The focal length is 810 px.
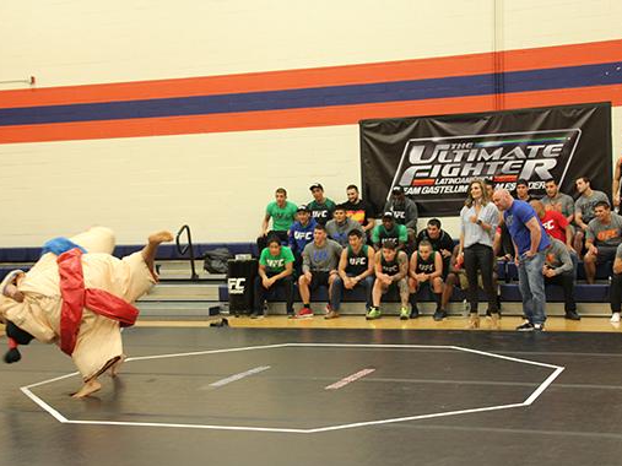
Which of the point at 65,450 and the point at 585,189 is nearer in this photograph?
the point at 65,450

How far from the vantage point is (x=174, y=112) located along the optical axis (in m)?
12.3

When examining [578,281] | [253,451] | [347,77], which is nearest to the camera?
[253,451]

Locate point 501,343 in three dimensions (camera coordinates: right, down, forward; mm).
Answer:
(1693, 988, 7148)

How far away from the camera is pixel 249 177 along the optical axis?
12.0m

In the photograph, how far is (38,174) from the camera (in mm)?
12888

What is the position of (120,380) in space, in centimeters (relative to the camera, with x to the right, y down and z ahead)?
(-145, 113, 615)

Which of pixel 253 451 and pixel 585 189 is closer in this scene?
pixel 253 451

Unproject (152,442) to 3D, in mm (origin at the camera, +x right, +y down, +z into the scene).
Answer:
(-864, 1142, 4407)

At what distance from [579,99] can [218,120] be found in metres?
5.15

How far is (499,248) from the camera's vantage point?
32.7ft

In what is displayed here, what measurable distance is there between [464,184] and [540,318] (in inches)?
135

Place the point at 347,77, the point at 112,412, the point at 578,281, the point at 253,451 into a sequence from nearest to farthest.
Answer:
the point at 253,451 < the point at 112,412 < the point at 578,281 < the point at 347,77

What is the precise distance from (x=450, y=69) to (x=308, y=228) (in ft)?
9.73

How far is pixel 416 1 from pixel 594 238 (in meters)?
4.16

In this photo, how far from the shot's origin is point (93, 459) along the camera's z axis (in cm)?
412

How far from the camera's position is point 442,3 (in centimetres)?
1110

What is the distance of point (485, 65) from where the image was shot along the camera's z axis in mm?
10962

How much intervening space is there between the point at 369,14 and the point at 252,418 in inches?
312

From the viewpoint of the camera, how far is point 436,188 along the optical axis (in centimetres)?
1125

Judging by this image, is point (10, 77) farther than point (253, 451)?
Yes

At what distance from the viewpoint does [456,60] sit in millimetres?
11092

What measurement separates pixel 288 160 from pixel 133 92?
2727mm
